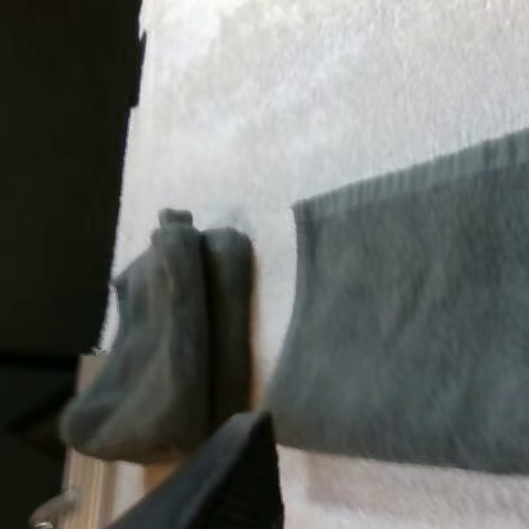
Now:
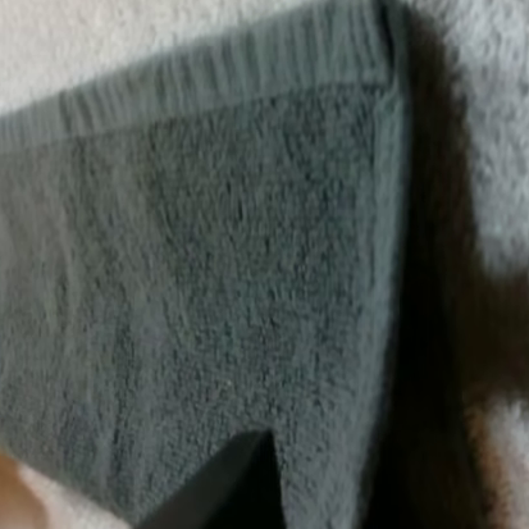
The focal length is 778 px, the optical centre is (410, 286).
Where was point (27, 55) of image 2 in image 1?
[419, 136]
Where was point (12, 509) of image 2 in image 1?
out of view
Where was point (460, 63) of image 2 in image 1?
out of view
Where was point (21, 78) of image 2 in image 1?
[403, 154]
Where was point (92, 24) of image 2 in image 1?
[512, 104]
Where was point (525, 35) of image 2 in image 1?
out of view
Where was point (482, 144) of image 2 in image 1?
out of view
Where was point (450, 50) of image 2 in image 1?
out of view
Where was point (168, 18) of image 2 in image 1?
out of view
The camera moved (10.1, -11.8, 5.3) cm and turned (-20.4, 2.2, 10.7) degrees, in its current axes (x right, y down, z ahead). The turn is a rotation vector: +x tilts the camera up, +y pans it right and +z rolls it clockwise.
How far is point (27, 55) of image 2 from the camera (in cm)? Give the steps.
Same point in image 1: (419, 136)
Lens distortion: small
Without the rotation = (419, 136) rotated by (20.4, -2.2, -10.7) degrees = (327, -182)
Disparity in x = 327 − 27 = 300 px
Pixels from centre = 327 − 410 = -83 px
Depth = (focal length × move right − pixels from centre × move ahead) ÷ disparity = (778 × 10.1 − (-83) × 5.3) ÷ 300 = (7857.8 − (-439.9)) ÷ 300 = 8297.7 ÷ 300 = 27.7 cm
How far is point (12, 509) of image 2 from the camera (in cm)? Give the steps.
Same point in image 1: out of view, so can't triangulate
Estimated depth ≈ 45.2 cm
